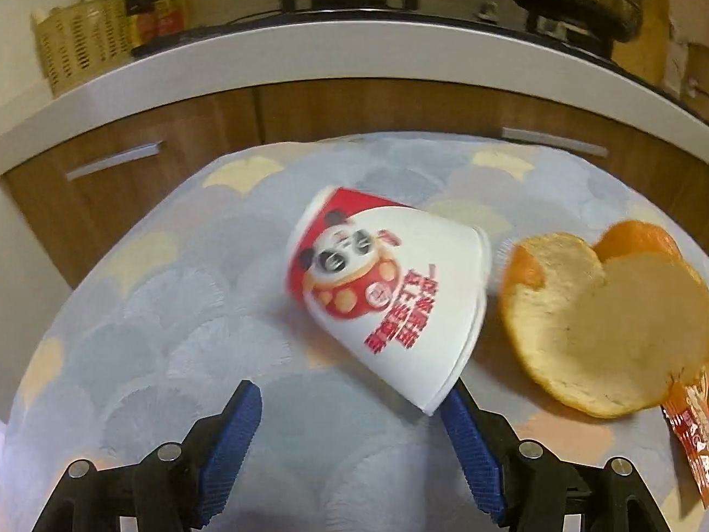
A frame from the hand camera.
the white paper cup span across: 0.07 meters
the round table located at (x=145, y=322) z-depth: 0.14 meters
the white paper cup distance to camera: 0.10 meters
